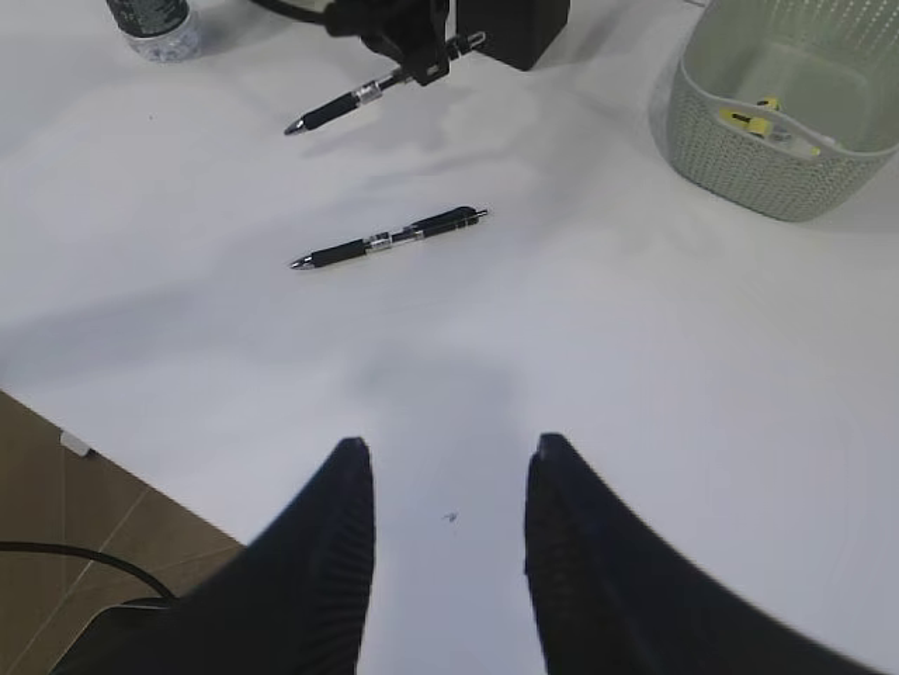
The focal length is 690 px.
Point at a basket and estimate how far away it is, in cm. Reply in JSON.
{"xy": [809, 99], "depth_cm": 55.9}
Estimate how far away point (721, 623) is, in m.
0.067
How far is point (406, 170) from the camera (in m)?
0.536
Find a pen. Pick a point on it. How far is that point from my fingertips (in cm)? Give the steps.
Where the fingertips would meet: pixel (445, 454), depth ≈ 12.1 cm
Pen: pixel (464, 217), depth ≈ 50.3 cm
Ahead = object depth - fingertip depth = 50.3 - 12.1 = 38.2 cm
Right of the fingertips ≈ 1.0 cm
Down from the fingertips ≈ -9.3 cm
Straight-line distance = √(ahead² + right² + down²) = √(38.2² + 1.0² + (-9.3)²) = 39.3 cm
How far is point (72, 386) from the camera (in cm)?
45.7
